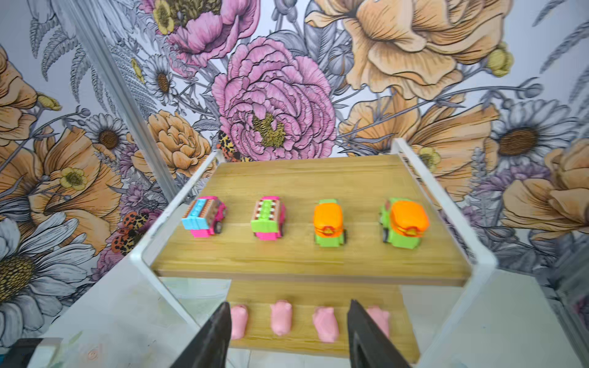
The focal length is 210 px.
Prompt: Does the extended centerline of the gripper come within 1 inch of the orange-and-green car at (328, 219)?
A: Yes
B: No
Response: B: No

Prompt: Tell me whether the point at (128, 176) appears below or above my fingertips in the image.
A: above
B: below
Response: A: above

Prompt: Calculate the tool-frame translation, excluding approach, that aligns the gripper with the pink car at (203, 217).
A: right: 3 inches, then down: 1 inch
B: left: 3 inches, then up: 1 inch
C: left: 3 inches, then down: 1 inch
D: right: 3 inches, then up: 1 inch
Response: C: left: 3 inches, then down: 1 inch

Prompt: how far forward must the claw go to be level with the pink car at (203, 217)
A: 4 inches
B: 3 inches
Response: A: 4 inches

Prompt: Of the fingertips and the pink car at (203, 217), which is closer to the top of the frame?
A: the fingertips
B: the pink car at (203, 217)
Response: B: the pink car at (203, 217)

